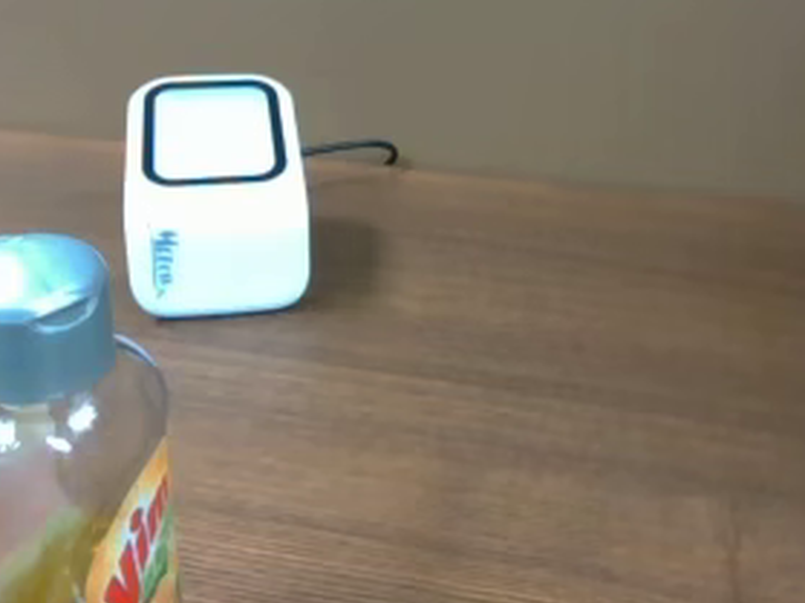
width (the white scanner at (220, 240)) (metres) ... 0.088
